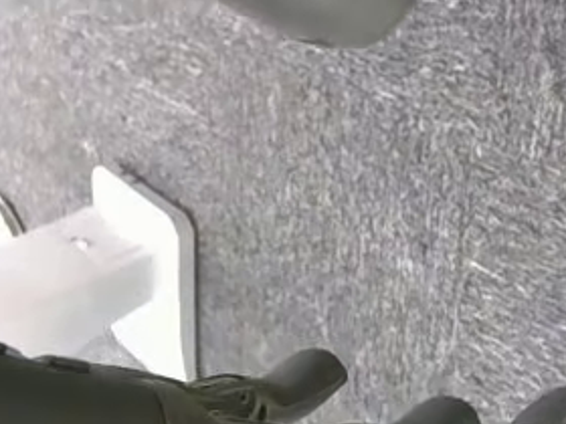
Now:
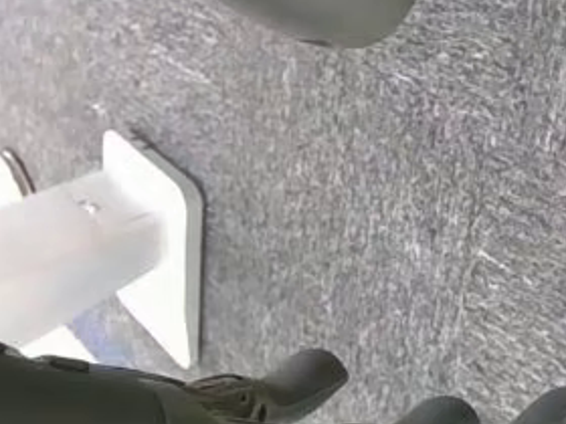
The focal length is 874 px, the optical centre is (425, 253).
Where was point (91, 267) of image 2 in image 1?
[84, 304]
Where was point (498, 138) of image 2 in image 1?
[484, 148]
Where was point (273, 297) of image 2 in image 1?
[269, 323]
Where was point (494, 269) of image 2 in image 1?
[486, 279]
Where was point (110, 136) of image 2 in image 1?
[99, 172]
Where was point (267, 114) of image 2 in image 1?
[254, 140]
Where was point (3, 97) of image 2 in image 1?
out of view
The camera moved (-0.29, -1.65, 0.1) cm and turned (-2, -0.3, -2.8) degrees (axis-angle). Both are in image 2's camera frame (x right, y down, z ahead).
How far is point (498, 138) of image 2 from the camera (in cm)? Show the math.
Match in image 1: (484, 148)
Lens distortion: small
With the camera's turn undone = (484, 148) rotated by (2, 0.3, 2.8) degrees = (495, 120)
Shift in y = 120 - 138 = -18 px
Pixels from centre = 120 - 253 = -133 px
Depth = (focal length * move down - pixels from centre * move ahead) / shift = (874 * (-1.65) - (-133) * 0.1) / (-18) = (-1442.1 - (-13.3)) / (-18) = -1428.8 / (-18) = 79.4 cm
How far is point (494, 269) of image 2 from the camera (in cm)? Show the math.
Match in image 1: (486, 279)
Lens distortion: small
With the camera's turn undone = (486, 279) rotated by (2, 0.3, 2.8) degrees = (490, 252)
Shift in y = 252 - 269 = -17 px
Pixels from centre = 252 - 253 = -1 px
Depth = (focal length * move down - pixels from centre * move ahead) / shift = (874 * (-1.65) - (-1) * 0.1) / (-17) = (-1442.1 - (-0.1)) / (-17) = -1442 / (-17) = 84.8 cm
